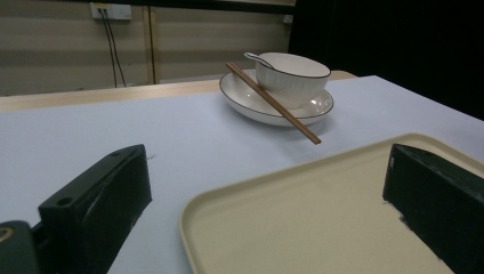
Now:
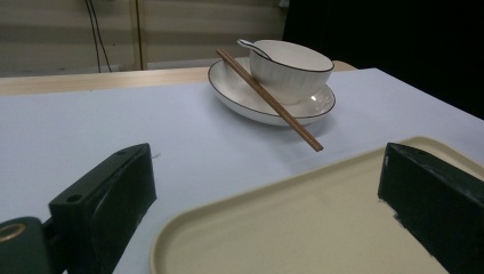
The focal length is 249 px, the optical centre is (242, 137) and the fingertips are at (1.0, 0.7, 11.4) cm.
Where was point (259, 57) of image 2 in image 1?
[264, 67]
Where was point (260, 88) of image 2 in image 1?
[265, 94]
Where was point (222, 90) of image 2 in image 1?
[231, 97]
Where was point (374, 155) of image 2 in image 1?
[371, 149]
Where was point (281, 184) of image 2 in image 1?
[284, 172]
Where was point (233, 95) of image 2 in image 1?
[242, 101]
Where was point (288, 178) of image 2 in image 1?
[288, 167]
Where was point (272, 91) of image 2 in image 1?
[276, 97]
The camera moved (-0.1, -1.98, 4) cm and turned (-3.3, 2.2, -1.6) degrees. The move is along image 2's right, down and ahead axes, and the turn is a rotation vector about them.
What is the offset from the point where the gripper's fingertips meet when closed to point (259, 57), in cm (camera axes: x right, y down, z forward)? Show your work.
In image 1: (264, 67)
Lens distortion: small
Without the rotation = (264, 67) rotated by (3.3, -2.2, 1.6) degrees = (257, 52)
Parallax in y = 52 − 57 = -5 px, too small to triangulate
Depth ≈ 30.3 cm
Right of the camera = (x − centre x) × depth / focal length = (259 − 242) × 30.3 / 249 = 2.1 cm
Down from the camera = (y − centre y) × depth / focal length = (57 − 137) × 30.3 / 249 = -9.7 cm
From the fingertips = (right, down, depth) − fingertips = (2.1, -9.7, 30.3) − (1.0, 0.7, 11.4) = (1.1, -10.4, 18.9) cm
Between the fingers? no
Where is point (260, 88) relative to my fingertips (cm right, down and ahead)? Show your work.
In image 1: (265, 94)
Lens distortion: small
Without the rotation = (265, 94) rotated by (3.3, -2.2, 1.6) degrees = (257, 80)
Parallax in y = 80 − 88 = -8 px, too small to triangulate
Depth ≈ 31.1 cm
Right of the camera = (x − centre x) × depth / focal length = (260 − 242) × 31.1 / 249 = 2.2 cm
Down from the camera = (y − centre y) × depth / focal length = (88 − 137) × 31.1 / 249 = -6.1 cm
From the fingertips = (right, down, depth) − fingertips = (2.2, -6.1, 31.1) − (1.0, 0.7, 11.4) = (1.2, -6.8, 19.7) cm
Between the fingers? no
